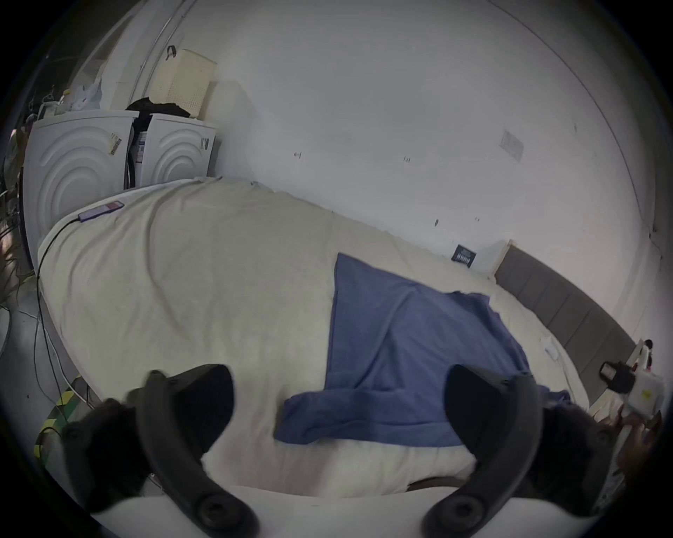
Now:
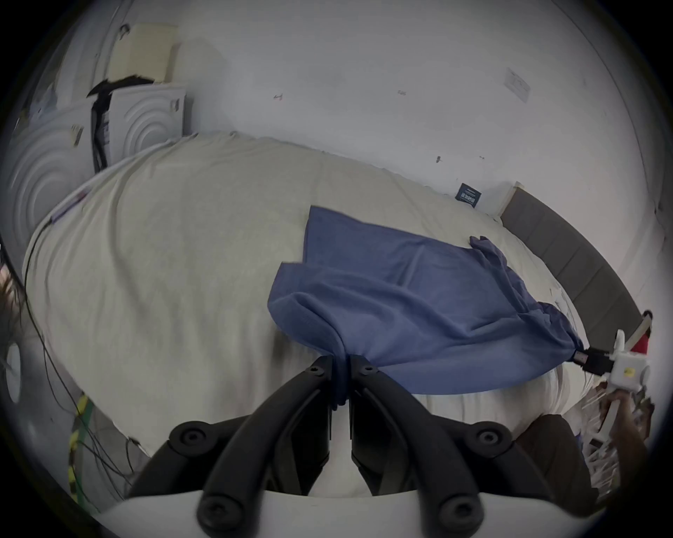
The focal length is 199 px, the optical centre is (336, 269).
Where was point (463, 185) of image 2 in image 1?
[459, 246]
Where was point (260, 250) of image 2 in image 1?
[278, 297]
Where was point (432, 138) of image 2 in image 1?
[432, 203]
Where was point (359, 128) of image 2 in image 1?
[366, 191]
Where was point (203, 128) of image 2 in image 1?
[227, 172]
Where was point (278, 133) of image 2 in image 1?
[293, 189]
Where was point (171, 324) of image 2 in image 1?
[202, 342]
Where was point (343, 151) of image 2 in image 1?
[350, 213]
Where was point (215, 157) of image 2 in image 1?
[239, 205]
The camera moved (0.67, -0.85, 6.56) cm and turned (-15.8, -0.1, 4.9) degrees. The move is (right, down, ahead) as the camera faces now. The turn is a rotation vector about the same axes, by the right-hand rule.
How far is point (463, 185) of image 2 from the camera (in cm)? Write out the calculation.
In image 1: (459, 246)
Lens distortion: too large to triangulate
Estimated depth ~ 104.8 cm
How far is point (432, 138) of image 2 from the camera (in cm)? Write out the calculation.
In image 1: (432, 203)
Lens distortion: too large to triangulate
Estimated depth ~ 90.4 cm
